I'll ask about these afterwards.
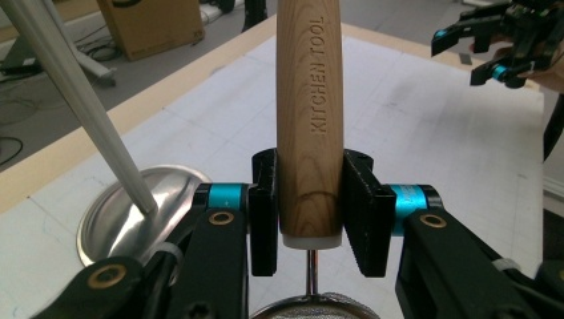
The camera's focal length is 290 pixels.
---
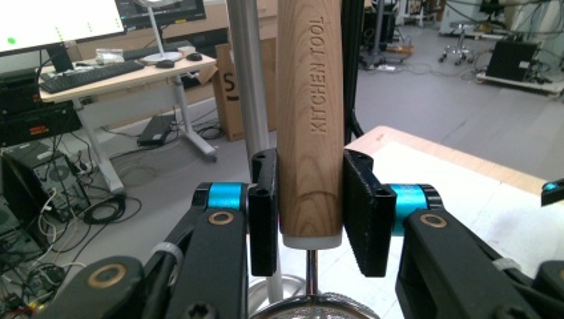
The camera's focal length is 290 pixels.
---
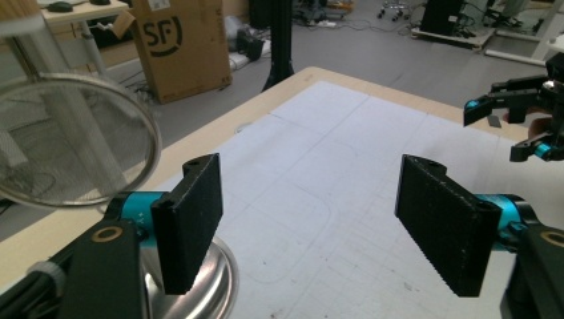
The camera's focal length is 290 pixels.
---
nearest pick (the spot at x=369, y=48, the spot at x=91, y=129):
the spot at x=91, y=129
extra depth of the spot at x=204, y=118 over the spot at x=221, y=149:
1270 mm
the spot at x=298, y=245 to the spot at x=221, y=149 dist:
218 mm
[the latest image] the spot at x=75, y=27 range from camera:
1572 mm
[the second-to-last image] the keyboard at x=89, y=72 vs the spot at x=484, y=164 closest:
the spot at x=484, y=164
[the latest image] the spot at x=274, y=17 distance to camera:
1359 mm
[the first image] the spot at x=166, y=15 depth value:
1740 mm
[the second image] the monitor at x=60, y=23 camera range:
1269 mm
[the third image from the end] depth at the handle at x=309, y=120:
91 mm
